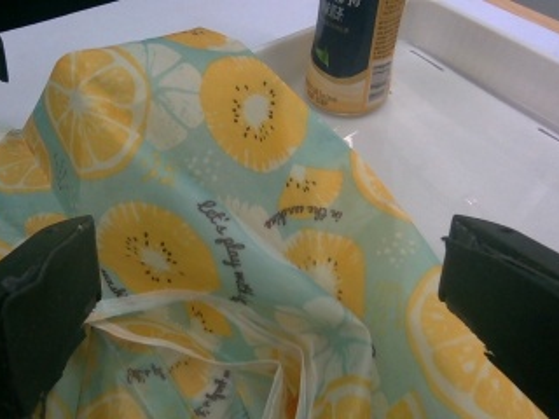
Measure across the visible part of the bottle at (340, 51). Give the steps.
Physical span ~ 5.2 cm
Edge pixels: (311, 46), (392, 61)
Span in pixels = sqrt((392 - 311)**2 + (61 - 46)**2) = 82 px
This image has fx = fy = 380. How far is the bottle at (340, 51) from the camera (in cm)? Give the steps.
Depth = focal length * physical span / span in pixels = 380 * 5.2 / 82 = 24.1 cm
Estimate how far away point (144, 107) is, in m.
0.12
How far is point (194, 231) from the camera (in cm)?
11.5
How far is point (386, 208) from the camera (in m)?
0.14
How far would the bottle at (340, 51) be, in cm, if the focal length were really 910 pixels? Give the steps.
Depth = focal length * physical span / span in pixels = 910 * 5.2 / 82 = 57.7 cm
